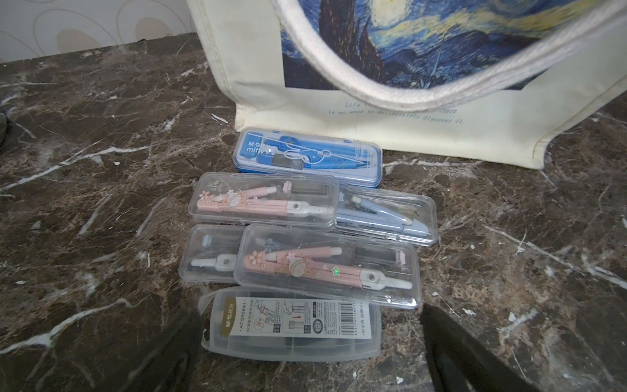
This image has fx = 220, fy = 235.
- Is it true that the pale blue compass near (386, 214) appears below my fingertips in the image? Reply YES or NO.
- NO.
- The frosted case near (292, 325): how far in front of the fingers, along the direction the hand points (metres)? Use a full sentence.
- Along the gripper's pointing direction, the frosted case near (292, 325) lies ahead of the fingertips by 0.041m.
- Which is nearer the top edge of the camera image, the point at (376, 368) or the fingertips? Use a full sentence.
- The fingertips are closer to the top edge than the point at (376, 368).
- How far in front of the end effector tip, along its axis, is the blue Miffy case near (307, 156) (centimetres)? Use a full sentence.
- The remaining forward travel before the fingers are even with the blue Miffy case near (307, 156) is 16.6cm.
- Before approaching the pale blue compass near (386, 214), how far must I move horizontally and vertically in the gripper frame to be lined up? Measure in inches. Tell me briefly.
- You'd move 2.9in right and 0.9in down.
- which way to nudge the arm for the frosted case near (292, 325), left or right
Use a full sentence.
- To bring the tool in line with the frosted case near (292, 325), nudge it left.
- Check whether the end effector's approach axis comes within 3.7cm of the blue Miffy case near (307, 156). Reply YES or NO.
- YES.
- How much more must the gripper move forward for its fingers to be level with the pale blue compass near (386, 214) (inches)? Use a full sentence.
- Ignoring sideways offset, the pale blue compass near (386, 214) is ahead of the fingertips along the gripper's axis by 4.7in.
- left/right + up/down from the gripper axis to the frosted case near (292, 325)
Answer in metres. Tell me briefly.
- You'd move 0.014m left and 0.065m down.
